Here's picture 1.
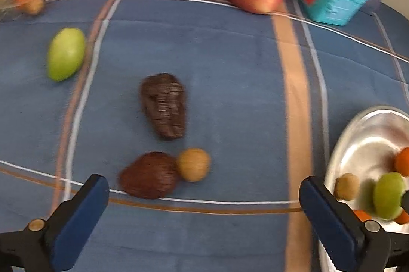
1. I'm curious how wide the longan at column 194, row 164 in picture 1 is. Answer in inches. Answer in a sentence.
Side to side, the width of the longan at column 194, row 164 in picture 1 is about 1.0 in.
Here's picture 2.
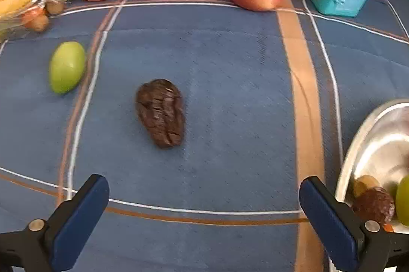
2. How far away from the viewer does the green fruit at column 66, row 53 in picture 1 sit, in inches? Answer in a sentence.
The green fruit at column 66, row 53 in picture 1 appears at a camera distance of 7.1 in.
